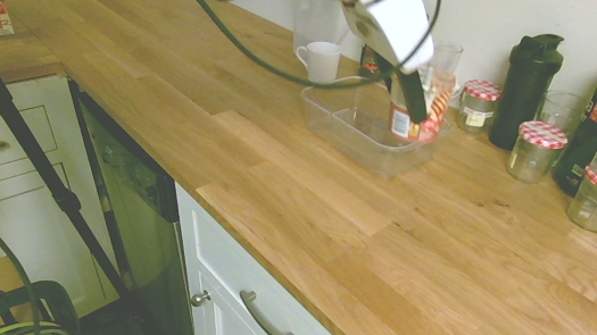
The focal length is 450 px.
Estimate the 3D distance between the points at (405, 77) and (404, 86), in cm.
1.2
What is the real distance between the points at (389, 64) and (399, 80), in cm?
6.9
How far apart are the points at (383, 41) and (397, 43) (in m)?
0.043
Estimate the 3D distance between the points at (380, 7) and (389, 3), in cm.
0.9
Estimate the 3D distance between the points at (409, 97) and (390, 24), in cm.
12.2
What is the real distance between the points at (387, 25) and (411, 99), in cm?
12.7
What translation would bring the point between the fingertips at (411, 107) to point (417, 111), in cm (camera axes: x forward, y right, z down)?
-3.9, 0.1, 1.3
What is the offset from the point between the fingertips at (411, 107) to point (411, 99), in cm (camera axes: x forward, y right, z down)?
-5.6, -1.1, 0.1
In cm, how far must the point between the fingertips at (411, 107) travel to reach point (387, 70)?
5.7
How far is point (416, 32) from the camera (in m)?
0.438
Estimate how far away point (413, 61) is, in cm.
45.2
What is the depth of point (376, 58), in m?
0.584
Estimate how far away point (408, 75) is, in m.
0.516
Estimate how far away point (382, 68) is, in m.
0.588
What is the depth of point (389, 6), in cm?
42.8
